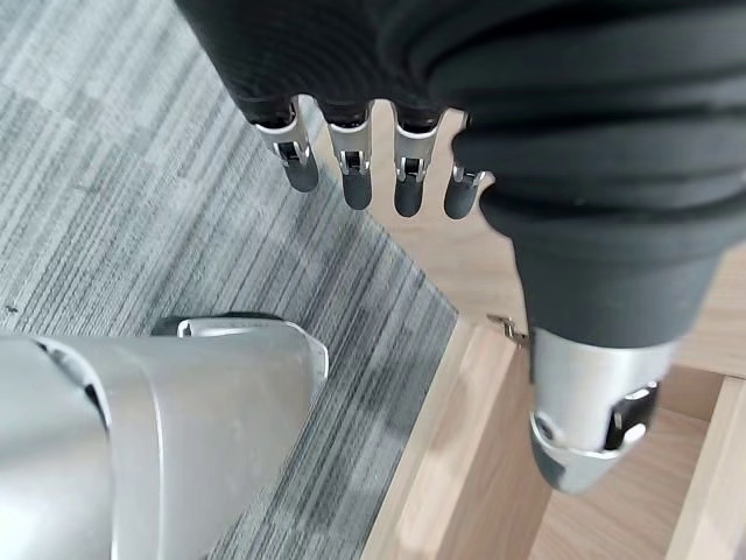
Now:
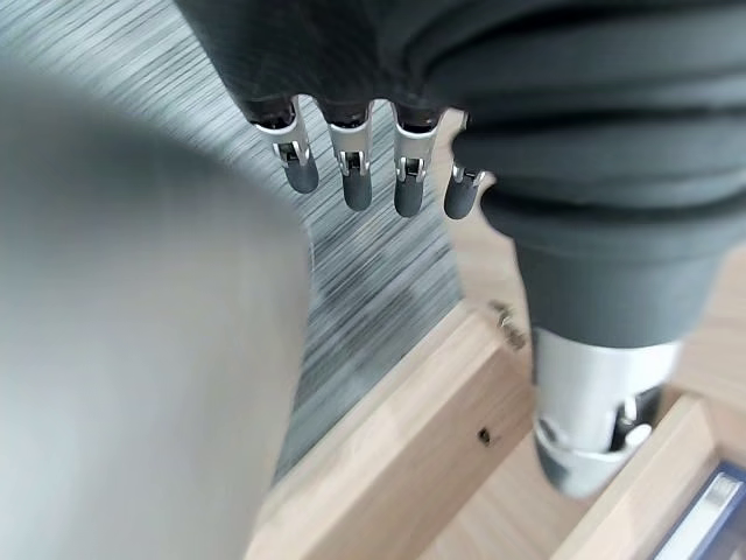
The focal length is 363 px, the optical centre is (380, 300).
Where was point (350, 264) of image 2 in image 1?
[333, 328]
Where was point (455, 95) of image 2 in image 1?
on the gripper
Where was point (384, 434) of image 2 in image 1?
[439, 481]
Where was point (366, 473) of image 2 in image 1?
[437, 526]
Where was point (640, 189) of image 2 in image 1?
on the gripper
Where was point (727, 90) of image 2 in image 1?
on the gripper
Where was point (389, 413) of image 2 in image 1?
[436, 459]
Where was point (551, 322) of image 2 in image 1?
on the gripper
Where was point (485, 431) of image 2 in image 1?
hidden
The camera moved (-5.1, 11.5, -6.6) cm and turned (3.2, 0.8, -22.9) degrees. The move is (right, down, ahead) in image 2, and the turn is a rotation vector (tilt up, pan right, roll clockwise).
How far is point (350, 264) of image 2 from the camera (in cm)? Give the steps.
In image 1: (333, 328)
Lens distortion: small
With the camera's turn undone = (333, 328) rotated by (-3.2, -0.8, 22.9) degrees = (316, 326)
Shift in y = 326 - 264 = 62 px
Pixels from centre = 326 - 300 = 26 px
Depth = (focal length * move down - pixels from centre * move ahead) / shift = (363 * 11.5 - 26 * (-6.6)) / 62 = (4174.5 - (-171.6)) / 62 = 4346.1 / 62 = 70.1 cm
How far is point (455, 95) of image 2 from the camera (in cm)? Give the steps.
In image 1: it moves with the camera, so can't triangulate
Estimated depth ~ 5.5 cm
